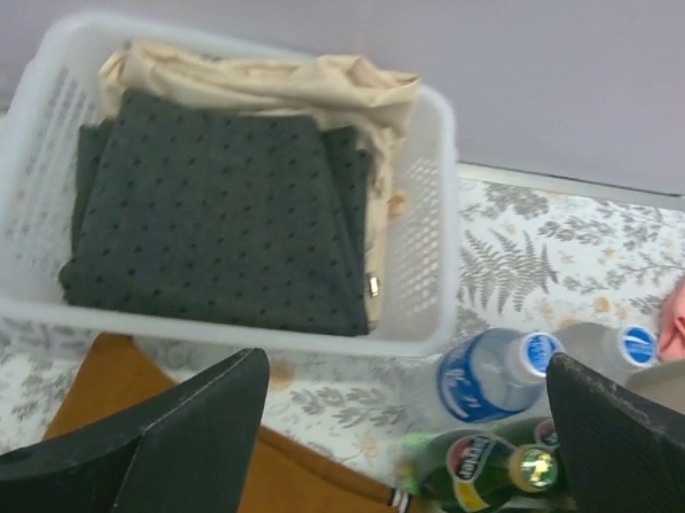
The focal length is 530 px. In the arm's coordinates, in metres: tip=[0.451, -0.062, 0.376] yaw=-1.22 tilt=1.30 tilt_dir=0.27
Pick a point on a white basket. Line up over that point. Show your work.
White basket: pixel (32, 170)
Spot straight below the gripper: (299, 464)
Gap right in the picture ~ -0.218 m
Gap up in the picture ~ 0.196 m
Picture right, in the arm's axes = (cos(yaw), sin(yaw)) = (cos(-1.22), sin(-1.22)) = (0.344, -0.939)
Picture up, in the arm's axes = (-sin(yaw), cos(yaw)) = (0.939, 0.344)
Move = gap right * picture right + gap up * picture up = -0.218 * (0.344, -0.939) + 0.196 * (0.939, 0.344) = (0.109, 0.272) m
Goal = tip + move = (0.451, -0.062) + (0.109, 0.272) = (0.560, 0.210) m
Length of the move = sqrt(0.109**2 + 0.272**2) = 0.293 m
Already lined up (within 0.02 m)? 0.293 >= 0.02, so no
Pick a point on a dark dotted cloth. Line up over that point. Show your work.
Dark dotted cloth: pixel (213, 217)
Spot straight below the gripper: (299, 464)
Gap right in the picture ~ -0.091 m
Gap up in the picture ~ 0.197 m
Picture right, in the arm's axes = (cos(yaw), sin(yaw)) = (cos(-1.22), sin(-1.22)) = (0.344, -0.939)
Picture up, in the arm's axes = (-sin(yaw), cos(yaw)) = (0.939, 0.344)
Move = gap right * picture right + gap up * picture up = -0.091 * (0.344, -0.939) + 0.197 * (0.939, 0.344) = (0.154, 0.153) m
Goal = tip + move = (0.451, -0.062) + (0.154, 0.153) = (0.605, 0.091) m
Length of the move = sqrt(0.154**2 + 0.153**2) = 0.217 m
Already lined up (within 0.02 m)? 0.217 >= 0.02, so no
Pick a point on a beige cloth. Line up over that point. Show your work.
Beige cloth: pixel (339, 90)
Spot straight below the gripper: (299, 464)
Gap right in the picture ~ 0.000 m
Gap up in the picture ~ 0.299 m
Picture right, in the arm's axes = (cos(yaw), sin(yaw)) = (cos(-1.22), sin(-1.22)) = (0.344, -0.939)
Picture up, in the arm's axes = (-sin(yaw), cos(yaw)) = (0.939, 0.344)
Move = gap right * picture right + gap up * picture up = 0.000 * (0.344, -0.939) + 0.299 * (0.939, 0.344) = (0.281, 0.103) m
Goal = tip + move = (0.451, -0.062) + (0.281, 0.103) = (0.732, 0.041) m
Length of the move = sqrt(0.281**2 + 0.103**2) = 0.299 m
Already lined up (within 0.02 m)? 0.299 >= 0.02, so no
